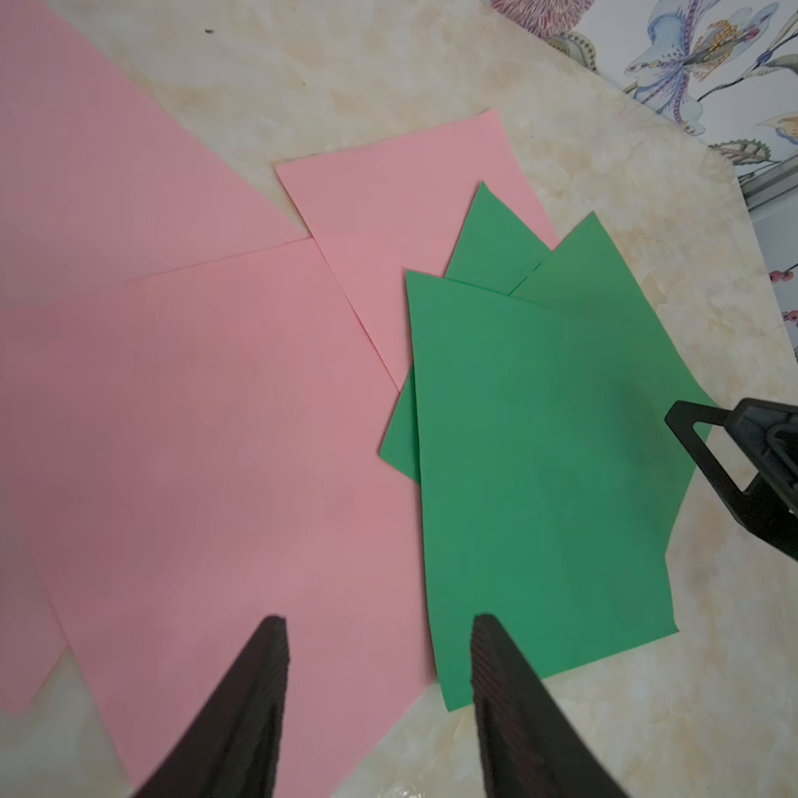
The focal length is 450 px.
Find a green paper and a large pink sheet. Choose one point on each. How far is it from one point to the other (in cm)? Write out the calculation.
Green paper: at (554, 463), depth ≈ 26.1 cm
Large pink sheet: at (182, 405), depth ≈ 16.6 cm
Gap across the image ≈ 17.8 cm
Depth gap = 26.1 − 16.6 = 9.5 cm
Distance = √(gap across the image² + depth gap²) = √(17.8² + 9.5²) = 20.2 cm
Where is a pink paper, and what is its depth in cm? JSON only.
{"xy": [382, 197], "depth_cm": 24.3}
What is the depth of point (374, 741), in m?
0.172
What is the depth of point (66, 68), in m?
0.174
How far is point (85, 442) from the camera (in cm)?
14.7
